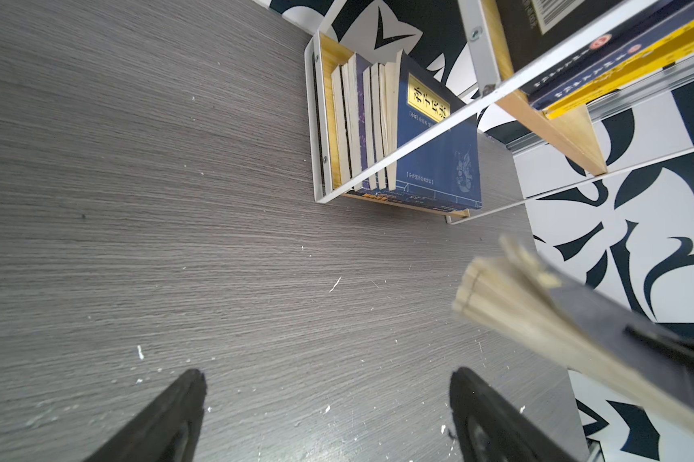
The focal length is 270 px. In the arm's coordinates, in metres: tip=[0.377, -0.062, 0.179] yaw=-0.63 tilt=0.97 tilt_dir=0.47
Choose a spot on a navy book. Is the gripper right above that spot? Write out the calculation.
Navy book: at (438, 177)
Spot straight below the gripper: (211, 359)
Error right in the picture ≈ 0.201 m
Error up in the picture ≈ 0.175 m
Picture right, in the arm's axes = (cos(yaw), sin(yaw)) = (cos(-0.63), sin(-0.63)) = (0.808, -0.589)
Picture up, in the arm's axes = (-sin(yaw), cos(yaw)) = (0.589, 0.808)
Move = error right × picture right + error up × picture up = 0.201 × (0.808, -0.589) + 0.175 × (0.589, 0.808) = (0.265, 0.023) m
New position = tip + move = (0.377, -0.062) + (0.265, 0.023) = (0.642, -0.039) m
Length of the move = √(0.265² + 0.023²) = 0.266 m
Lined up (within 0.02 m)? 0.266 ≥ 0.02, so no
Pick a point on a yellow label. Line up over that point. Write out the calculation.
Yellow label: at (422, 98)
Spot straight below the gripper: (211, 359)
Error right in the picture ≈ 0.159 m
Error up in the picture ≈ 0.243 m
Picture right, in the arm's axes = (cos(yaw), sin(yaw)) = (cos(-0.63), sin(-0.63)) = (0.808, -0.589)
Picture up, in the arm's axes = (-sin(yaw), cos(yaw)) = (0.589, 0.808)
Move = error right × picture right + error up × picture up = 0.159 × (0.808, -0.589) + 0.243 × (0.589, 0.808) = (0.272, 0.103) m
New position = tip + move = (0.377, -0.062) + (0.272, 0.103) = (0.649, 0.041) m
Length of the move = √(0.272² + 0.103²) = 0.291 m
Lined up before moving (within 0.02 m)? 0.291 ≥ 0.02, so no
